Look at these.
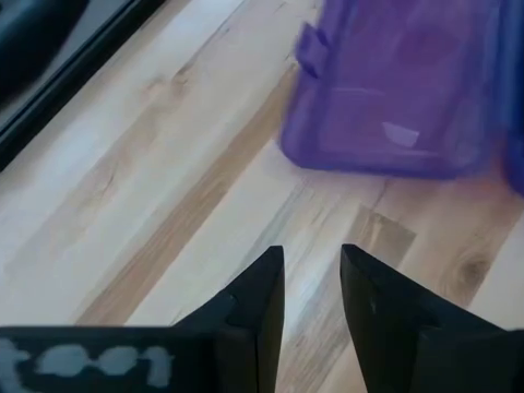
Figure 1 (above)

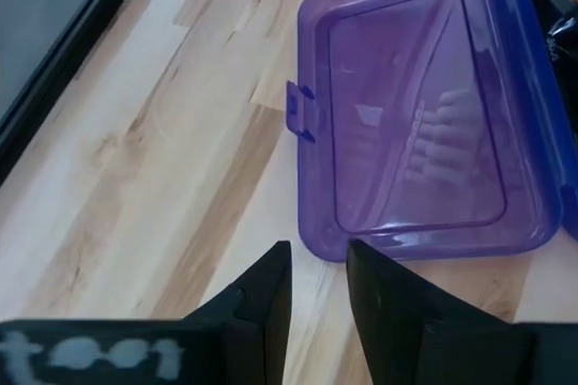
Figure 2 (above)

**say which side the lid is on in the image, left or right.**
Right.

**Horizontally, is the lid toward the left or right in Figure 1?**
Right.

